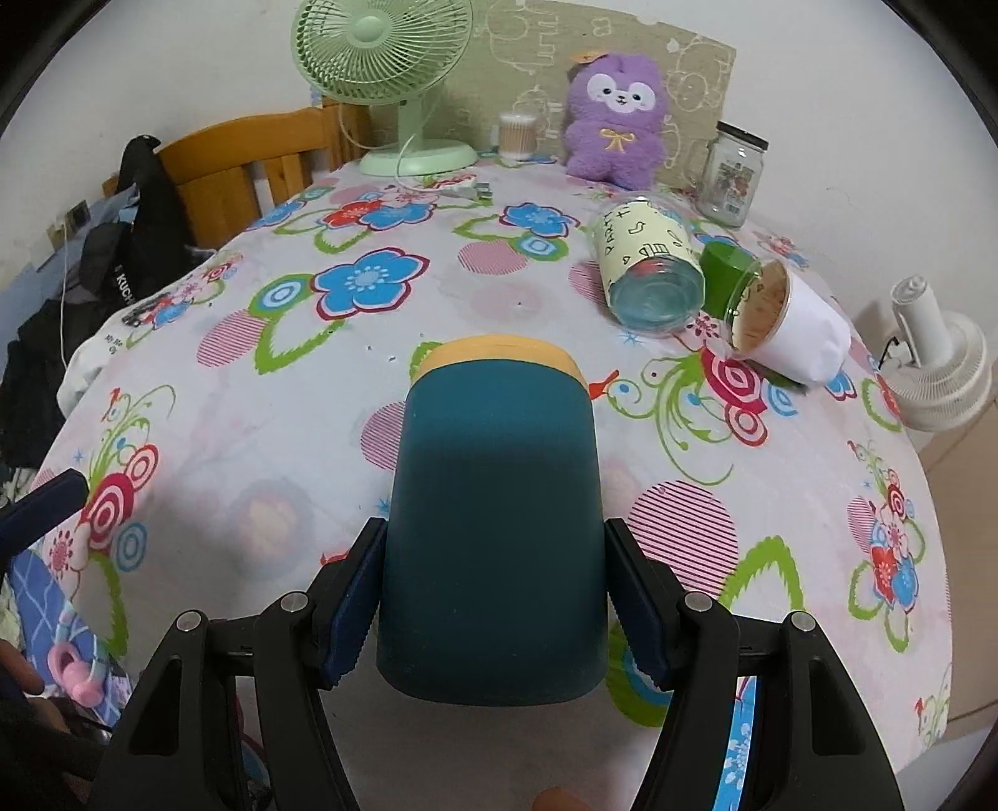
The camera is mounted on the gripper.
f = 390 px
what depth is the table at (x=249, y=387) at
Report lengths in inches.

7.4 inches

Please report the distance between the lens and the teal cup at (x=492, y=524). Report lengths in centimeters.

9.2 centimeters

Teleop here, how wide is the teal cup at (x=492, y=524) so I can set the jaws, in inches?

2.4 inches

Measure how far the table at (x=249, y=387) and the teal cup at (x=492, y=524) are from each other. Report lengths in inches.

6.9 inches

